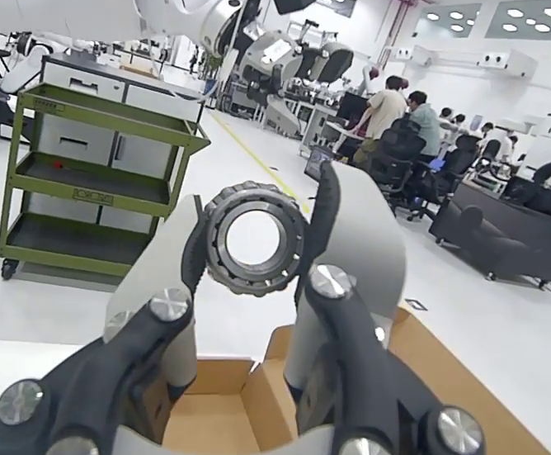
Q1. Estimate the distance between the camera and the spot at pixel 40,227.
A1. around 1.61 m

Q2. For this image, is the camera closer to the spot at pixel 227,351 or not, when compared with the spot at pixel 417,131? Return a boolean.
A2. true

Q3. Find the difference in distance from the camera, the spot at pixel 515,302 versus the spot at pixel 165,96.
A3. around 1.55 m

Q4. How far does the camera sit from the spot at pixel 175,99?
A4. around 1.58 m

Q5. How far into the scene is the spot at pixel 123,180, counting from the camera?
A5. around 1.62 m

Q6. How far do you reckon the spot at pixel 175,99 is from the spot at pixel 417,131?
A6. around 2.75 m

